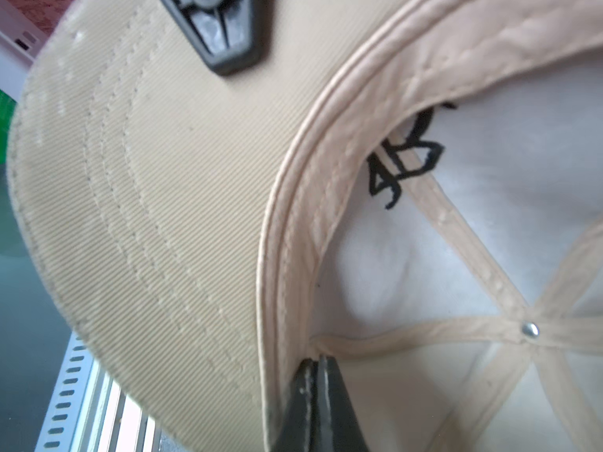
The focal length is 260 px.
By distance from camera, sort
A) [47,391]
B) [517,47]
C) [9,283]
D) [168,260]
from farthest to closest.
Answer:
[9,283]
[47,391]
[168,260]
[517,47]

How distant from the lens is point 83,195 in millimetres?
95

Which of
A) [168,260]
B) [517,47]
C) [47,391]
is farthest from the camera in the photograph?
[47,391]

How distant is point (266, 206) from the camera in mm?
82

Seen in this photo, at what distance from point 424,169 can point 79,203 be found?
0.129m

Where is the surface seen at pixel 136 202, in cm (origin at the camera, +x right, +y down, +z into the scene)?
(-5.5, -0.8, 9.2)

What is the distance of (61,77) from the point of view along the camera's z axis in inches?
3.95

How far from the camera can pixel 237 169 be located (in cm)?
8.6

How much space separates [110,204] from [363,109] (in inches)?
3.50

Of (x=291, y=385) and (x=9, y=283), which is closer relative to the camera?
(x=291, y=385)

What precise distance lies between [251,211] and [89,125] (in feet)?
0.224

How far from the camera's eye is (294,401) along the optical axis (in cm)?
7.5

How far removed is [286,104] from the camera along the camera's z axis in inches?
3.11

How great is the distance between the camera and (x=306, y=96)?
77mm

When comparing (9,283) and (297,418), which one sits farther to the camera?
(9,283)

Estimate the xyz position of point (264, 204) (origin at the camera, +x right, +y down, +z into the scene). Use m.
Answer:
(-0.011, -0.006, 0.084)

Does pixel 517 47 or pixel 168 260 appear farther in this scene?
pixel 168 260

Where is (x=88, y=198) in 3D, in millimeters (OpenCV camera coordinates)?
(-72, -9, 94)

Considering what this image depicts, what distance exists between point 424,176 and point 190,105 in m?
0.095

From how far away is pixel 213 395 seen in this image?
80 mm

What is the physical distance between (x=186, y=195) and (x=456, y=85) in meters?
0.088

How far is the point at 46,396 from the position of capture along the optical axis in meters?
0.320

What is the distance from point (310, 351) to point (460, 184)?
9.9 cm
